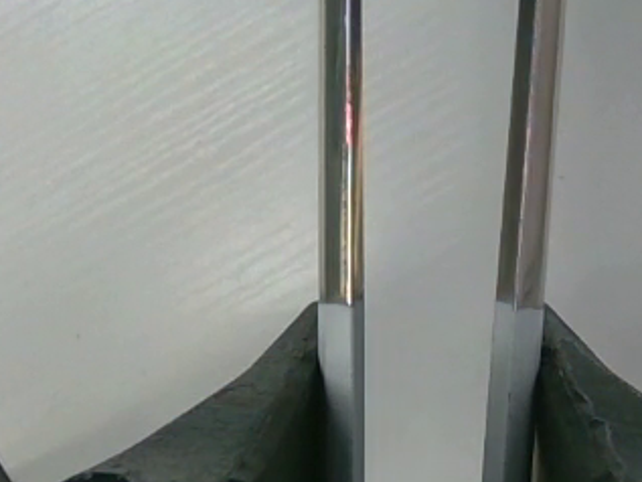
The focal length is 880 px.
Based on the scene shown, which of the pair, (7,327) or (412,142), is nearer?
(412,142)

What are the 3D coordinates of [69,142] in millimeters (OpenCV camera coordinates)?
(-70, -28, 258)

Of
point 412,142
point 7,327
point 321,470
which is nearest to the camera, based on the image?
point 321,470

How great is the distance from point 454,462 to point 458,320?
0.142 feet

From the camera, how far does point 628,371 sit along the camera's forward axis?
0.245m

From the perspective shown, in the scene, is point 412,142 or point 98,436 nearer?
point 412,142

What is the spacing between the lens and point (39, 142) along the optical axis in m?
0.259

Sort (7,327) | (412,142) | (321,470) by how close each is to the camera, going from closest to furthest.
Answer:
(321,470) < (412,142) < (7,327)

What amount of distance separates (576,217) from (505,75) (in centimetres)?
4.4

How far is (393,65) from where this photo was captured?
0.240 m

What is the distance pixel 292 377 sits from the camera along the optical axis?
0.108 meters

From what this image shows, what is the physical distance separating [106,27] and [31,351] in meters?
0.097

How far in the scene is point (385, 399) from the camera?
257 millimetres

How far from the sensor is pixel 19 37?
0.255m

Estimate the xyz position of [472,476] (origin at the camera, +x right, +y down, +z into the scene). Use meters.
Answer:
(0.046, 0.070, 0.257)

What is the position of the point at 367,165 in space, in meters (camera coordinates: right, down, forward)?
(0.014, -0.021, 0.246)

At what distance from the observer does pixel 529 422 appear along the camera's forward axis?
0.384 feet

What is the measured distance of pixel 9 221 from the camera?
265 mm

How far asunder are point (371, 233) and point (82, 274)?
8.5cm

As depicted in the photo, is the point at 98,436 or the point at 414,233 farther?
the point at 98,436

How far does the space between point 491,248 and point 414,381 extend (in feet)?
0.149

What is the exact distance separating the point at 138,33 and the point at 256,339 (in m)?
0.092

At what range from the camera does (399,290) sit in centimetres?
25.1
